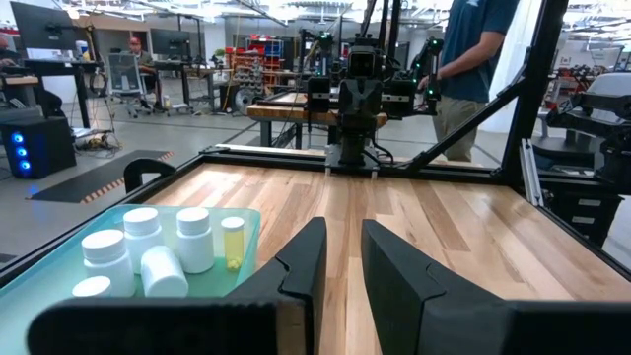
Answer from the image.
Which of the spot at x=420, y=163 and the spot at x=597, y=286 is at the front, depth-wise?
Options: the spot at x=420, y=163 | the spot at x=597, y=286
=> the spot at x=597, y=286
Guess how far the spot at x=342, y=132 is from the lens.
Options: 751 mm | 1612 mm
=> 751 mm
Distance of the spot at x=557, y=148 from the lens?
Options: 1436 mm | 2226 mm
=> 2226 mm
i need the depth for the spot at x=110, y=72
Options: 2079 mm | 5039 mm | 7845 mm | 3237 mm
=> 5039 mm
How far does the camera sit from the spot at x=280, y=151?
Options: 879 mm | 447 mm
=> 879 mm
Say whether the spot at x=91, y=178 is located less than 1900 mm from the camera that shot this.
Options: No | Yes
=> No
